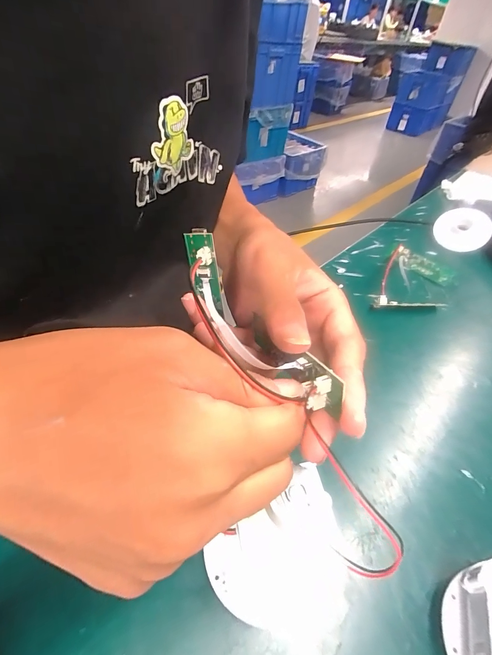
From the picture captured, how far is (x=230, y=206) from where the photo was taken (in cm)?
27.6

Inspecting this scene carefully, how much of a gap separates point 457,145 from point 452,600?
80.65 inches

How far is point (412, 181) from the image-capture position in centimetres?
221.7

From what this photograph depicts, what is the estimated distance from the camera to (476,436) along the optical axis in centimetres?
25.6

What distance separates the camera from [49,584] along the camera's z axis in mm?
176

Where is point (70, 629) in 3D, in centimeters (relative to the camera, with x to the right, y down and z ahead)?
(-8.7, 14.9, 16.6)

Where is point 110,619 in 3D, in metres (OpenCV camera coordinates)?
(-0.069, 0.149, 0.171)

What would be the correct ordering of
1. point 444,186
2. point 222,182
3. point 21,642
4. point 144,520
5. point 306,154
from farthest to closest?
point 306,154
point 444,186
point 222,182
point 21,642
point 144,520

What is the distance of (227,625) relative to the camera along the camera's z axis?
0.169 metres

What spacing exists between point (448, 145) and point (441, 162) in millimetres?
132

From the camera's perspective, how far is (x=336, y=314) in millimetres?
171

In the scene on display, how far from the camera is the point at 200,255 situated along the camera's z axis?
0.182 m

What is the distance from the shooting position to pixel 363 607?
0.590ft

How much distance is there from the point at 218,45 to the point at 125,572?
0.289 m

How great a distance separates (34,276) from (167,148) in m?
0.124

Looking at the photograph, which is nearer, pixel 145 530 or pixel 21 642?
pixel 145 530

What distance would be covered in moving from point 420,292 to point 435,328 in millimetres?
49

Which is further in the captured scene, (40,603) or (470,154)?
(470,154)

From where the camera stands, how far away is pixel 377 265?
0.424 metres

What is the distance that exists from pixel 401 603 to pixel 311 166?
8.014 ft

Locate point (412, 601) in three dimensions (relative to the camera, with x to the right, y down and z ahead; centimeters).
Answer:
(9.1, 14.9, 18.1)

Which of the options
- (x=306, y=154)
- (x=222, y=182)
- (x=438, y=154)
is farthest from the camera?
(x=306, y=154)
